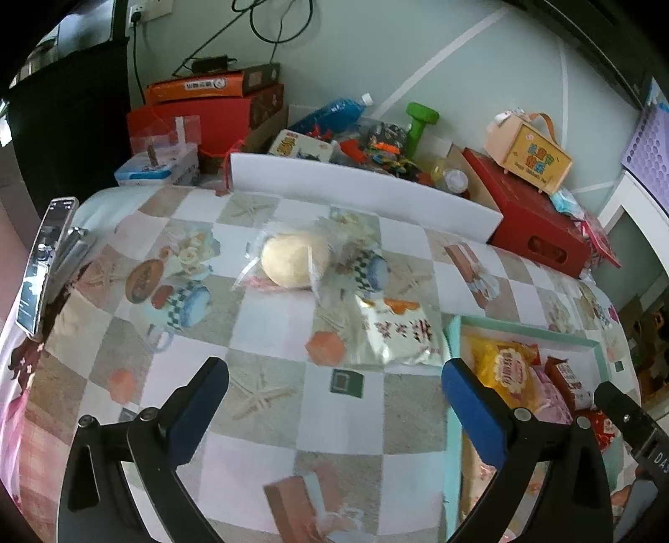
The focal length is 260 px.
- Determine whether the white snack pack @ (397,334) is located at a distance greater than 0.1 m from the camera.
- Yes
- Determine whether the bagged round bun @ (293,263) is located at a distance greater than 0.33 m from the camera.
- No
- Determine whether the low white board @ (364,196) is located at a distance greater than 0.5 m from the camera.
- No
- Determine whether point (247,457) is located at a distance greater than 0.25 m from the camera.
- No
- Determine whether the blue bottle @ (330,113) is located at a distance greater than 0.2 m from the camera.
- Yes
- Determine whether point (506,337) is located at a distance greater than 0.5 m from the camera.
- No
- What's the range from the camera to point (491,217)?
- Roughly 0.328 m
